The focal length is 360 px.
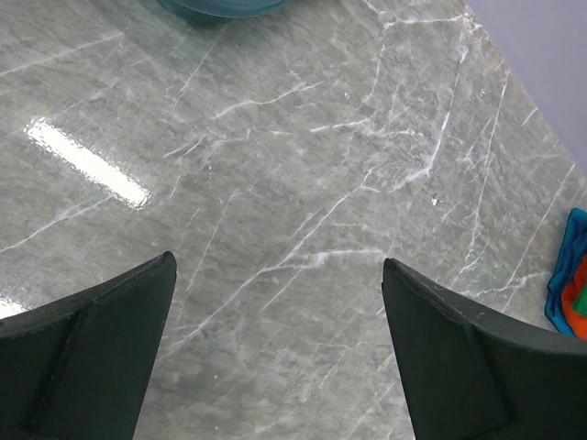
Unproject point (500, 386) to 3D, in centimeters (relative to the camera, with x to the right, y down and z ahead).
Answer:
(3.8, 3.0, 6.5)

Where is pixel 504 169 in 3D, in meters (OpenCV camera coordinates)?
(0.322, -0.081, 0.539)

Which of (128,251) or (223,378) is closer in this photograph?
(128,251)

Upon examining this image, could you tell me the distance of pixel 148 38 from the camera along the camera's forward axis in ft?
0.964

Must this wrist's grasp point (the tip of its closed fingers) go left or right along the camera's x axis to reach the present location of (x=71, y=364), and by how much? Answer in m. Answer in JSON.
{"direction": "left", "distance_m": 0.044}

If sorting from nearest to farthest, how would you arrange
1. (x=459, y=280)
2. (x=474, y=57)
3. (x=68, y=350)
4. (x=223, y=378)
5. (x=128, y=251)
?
(x=68, y=350) < (x=128, y=251) < (x=223, y=378) < (x=459, y=280) < (x=474, y=57)

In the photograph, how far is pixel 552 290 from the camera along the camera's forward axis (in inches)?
22.81

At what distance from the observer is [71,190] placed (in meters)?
0.263

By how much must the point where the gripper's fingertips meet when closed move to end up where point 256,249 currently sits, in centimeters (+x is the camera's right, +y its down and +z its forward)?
(-2.7, 0.8, 18.4)

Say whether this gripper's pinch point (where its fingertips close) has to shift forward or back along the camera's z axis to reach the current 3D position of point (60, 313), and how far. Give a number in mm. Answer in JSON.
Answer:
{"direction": "back", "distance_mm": 65}

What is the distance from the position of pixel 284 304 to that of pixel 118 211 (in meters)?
0.170

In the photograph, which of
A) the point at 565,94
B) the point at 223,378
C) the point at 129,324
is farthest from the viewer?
the point at 565,94

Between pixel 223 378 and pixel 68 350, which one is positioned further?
pixel 223 378

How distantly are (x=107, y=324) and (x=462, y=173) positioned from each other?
493 millimetres

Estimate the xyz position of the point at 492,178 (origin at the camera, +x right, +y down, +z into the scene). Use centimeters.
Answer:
(29.3, -6.5, 52.2)

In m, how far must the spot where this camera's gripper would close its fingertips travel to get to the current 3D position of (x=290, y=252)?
0.203

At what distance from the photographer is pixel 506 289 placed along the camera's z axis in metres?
0.529

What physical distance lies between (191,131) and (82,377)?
0.254 metres

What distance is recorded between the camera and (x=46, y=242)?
0.254 m

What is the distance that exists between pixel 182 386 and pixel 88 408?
0.230 m

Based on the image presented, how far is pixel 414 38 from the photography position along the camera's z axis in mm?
452

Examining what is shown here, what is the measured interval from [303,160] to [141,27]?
7.14 inches

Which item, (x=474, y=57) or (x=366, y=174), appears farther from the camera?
(x=474, y=57)

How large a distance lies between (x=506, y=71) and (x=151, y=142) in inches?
21.54

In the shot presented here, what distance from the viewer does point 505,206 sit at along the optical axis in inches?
21.11

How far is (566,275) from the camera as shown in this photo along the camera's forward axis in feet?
1.915

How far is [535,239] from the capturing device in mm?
573
